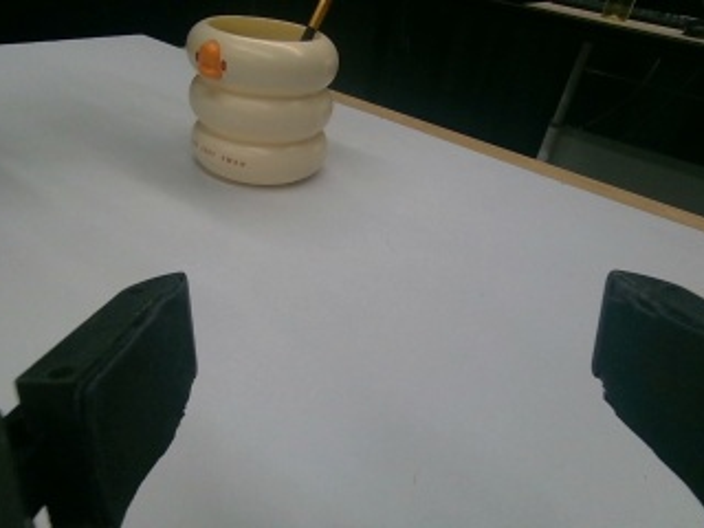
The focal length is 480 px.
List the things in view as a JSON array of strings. ["cream ringed holder", "thin stick-like object in the holder", "white tabletop", "two dark gripper fingers"]
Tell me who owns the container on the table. Can't tell from the photo.
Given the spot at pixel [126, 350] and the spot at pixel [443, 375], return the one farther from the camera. spot at pixel [443, 375]
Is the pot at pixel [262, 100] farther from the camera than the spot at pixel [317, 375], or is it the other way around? pot at pixel [262, 100]
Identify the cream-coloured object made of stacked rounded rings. It is a cup-like holder with an orange duck-bill decoration on its side.
